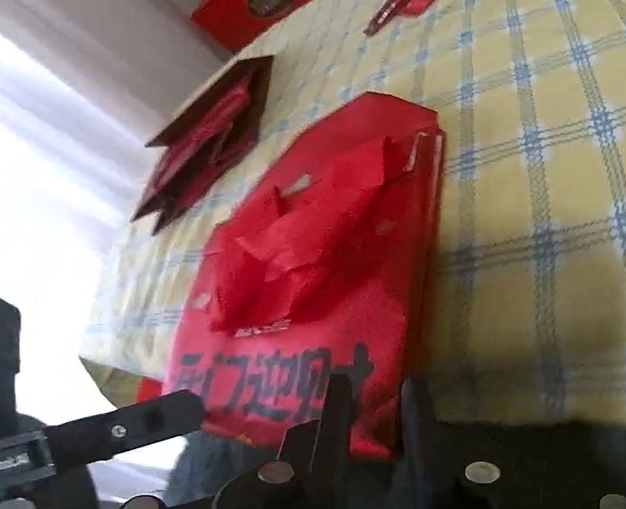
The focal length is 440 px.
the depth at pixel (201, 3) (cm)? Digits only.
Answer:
76.4
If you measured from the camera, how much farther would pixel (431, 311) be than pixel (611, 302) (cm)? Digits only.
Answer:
4.7
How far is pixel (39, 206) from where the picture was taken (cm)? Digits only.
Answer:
64.1
